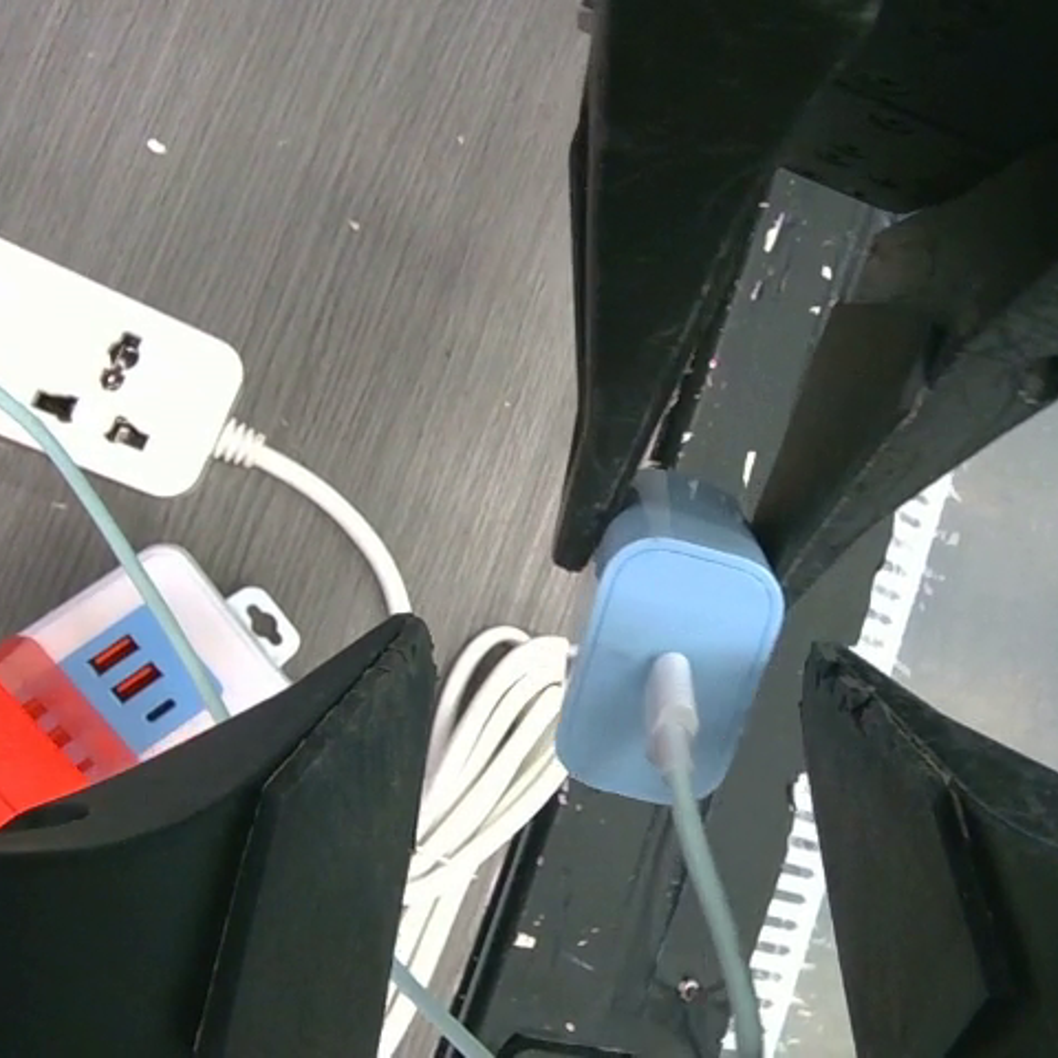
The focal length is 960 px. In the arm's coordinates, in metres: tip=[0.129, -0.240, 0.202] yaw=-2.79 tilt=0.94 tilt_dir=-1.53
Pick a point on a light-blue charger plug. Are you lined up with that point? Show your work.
Light-blue charger plug: at (693, 600)
Spot straight below the gripper: (616, 648)
Gap right in the image: about 0.006 m
Gap up in the image: about 0.007 m
Image right, in the arm's axes = (cos(yaw), sin(yaw)) = (cos(-2.79), sin(-2.79)) = (-0.939, -0.344)
Image up, in the arm's axes = (-sin(yaw), cos(yaw)) = (0.344, -0.939)
Move = gap right * image right + gap up * image up = 0.006 * (-0.939, -0.344) + 0.007 * (0.344, -0.939) = (-0.003, -0.009) m
New position = tip + move = (0.129, -0.240) + (-0.003, -0.009) = (0.126, -0.249) m
Length of the move = sqrt((-0.003)^2 + (-0.009)^2) = 0.009 m
Lined up (within 0.02 m)? 0.009 < 0.02, so yes
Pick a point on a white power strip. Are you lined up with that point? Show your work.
White power strip: at (139, 430)
Spot straight below the gripper: (616, 648)
Gap right in the image: about -0.081 m
Gap up in the image: about 0.048 m
Image right, in the arm's axes = (cos(yaw), sin(yaw)) = (cos(-2.79), sin(-2.79)) = (-0.939, -0.344)
Image up, in the arm's axes = (-sin(yaw), cos(yaw)) = (0.344, -0.939)
Move = gap right * image right + gap up * image up = -0.081 * (-0.939, -0.344) + 0.048 * (0.344, -0.939) = (0.093, -0.017) m
New position = tip + move = (0.129, -0.240) + (0.093, -0.017) = (0.222, -0.257) m
Length of the move = sqrt(0.093^2 + (-0.017)^2) = 0.095 m
Lined up (within 0.02 m)? 0.095 >= 0.02, so no
